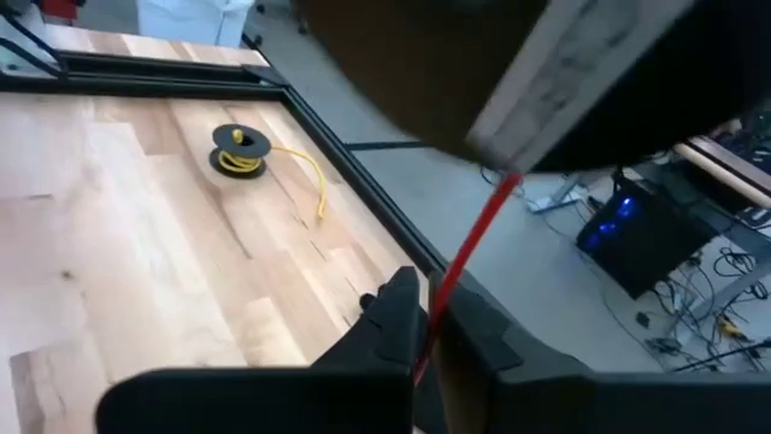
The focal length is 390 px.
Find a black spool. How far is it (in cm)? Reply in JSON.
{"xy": [255, 146], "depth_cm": 46.9}
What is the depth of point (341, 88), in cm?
269.1
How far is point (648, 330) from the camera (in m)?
1.93
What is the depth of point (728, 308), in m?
2.19
